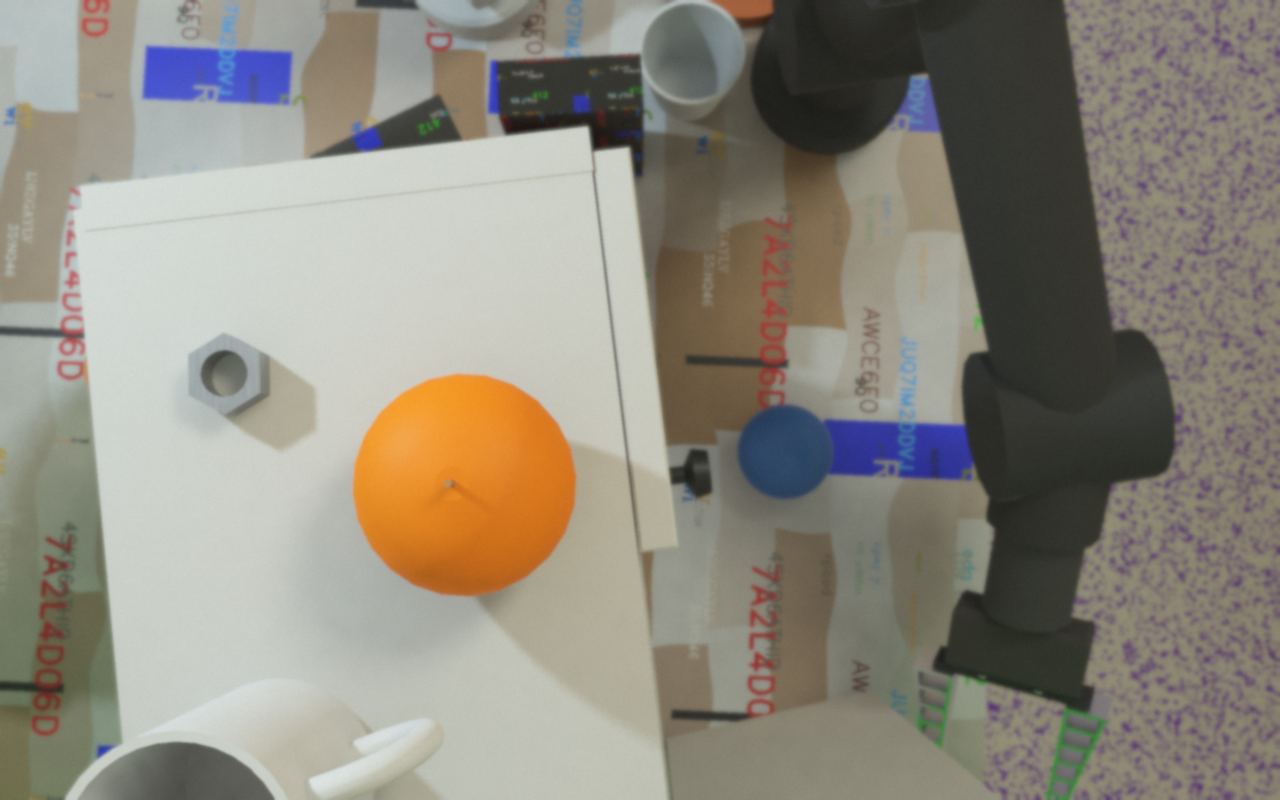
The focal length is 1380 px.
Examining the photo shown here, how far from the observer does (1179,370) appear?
6.306 feet

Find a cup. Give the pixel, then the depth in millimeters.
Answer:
[691, 57], 1012 millimeters

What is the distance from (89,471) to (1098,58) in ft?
4.98

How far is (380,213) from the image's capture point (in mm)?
512

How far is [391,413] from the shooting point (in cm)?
45.2

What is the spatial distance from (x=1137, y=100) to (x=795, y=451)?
49.93 inches

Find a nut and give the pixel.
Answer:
(205, 368)

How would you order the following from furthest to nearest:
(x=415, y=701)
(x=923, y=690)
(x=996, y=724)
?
(x=996, y=724), (x=923, y=690), (x=415, y=701)

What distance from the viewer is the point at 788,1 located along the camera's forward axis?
0.84m

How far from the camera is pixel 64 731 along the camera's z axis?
98.1 centimetres

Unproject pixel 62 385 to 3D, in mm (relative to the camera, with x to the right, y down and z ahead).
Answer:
(-419, -11, 998)

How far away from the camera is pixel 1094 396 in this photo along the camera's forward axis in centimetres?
74.1

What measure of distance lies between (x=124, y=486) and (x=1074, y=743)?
23.14 inches

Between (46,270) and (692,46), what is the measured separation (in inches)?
19.61

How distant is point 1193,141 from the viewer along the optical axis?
6.379 feet

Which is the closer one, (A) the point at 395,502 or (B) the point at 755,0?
(A) the point at 395,502

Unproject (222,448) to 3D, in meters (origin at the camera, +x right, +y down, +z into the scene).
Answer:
(-0.153, 0.018, 0.506)

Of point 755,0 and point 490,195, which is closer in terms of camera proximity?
point 490,195

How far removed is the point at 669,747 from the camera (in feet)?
3.09
